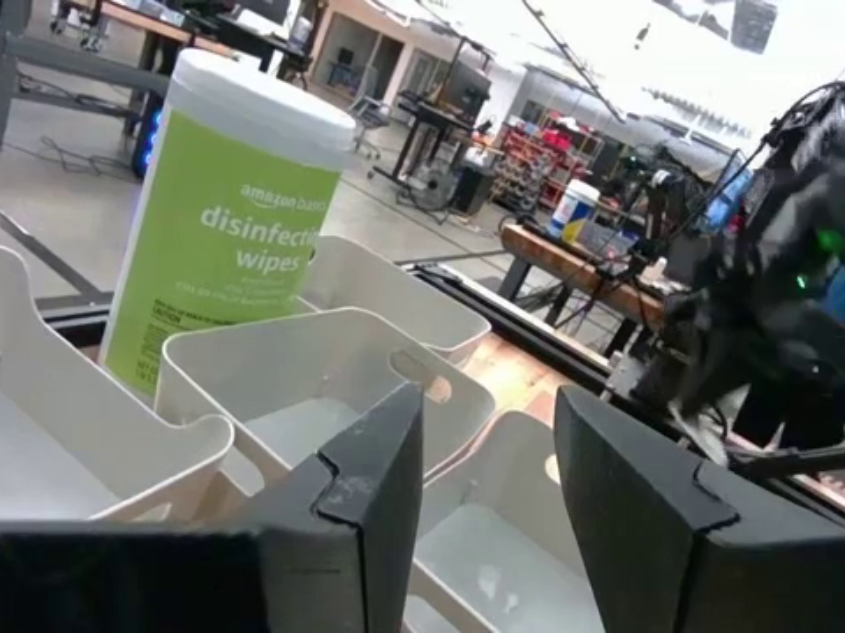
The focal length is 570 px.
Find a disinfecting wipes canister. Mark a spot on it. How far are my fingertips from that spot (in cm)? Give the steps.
Where the fingertips would meet: pixel (495, 420), depth ~ 11.0 cm
Disinfecting wipes canister: pixel (252, 138), depth ~ 29.6 cm
Forward = object depth - fingertip depth = 29.6 - 11.0 = 18.6 cm
Right of the fingertips ~ -10.9 cm
Down from the fingertips ~ -11.5 cm
Distance = sqrt(forward**2 + right**2 + down**2) = sqrt(18.6**2 + (-10.9)**2 + (-11.5)**2) = 24.4 cm
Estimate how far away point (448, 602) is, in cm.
21.1
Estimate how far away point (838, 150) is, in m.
0.411
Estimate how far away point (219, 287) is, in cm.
32.7
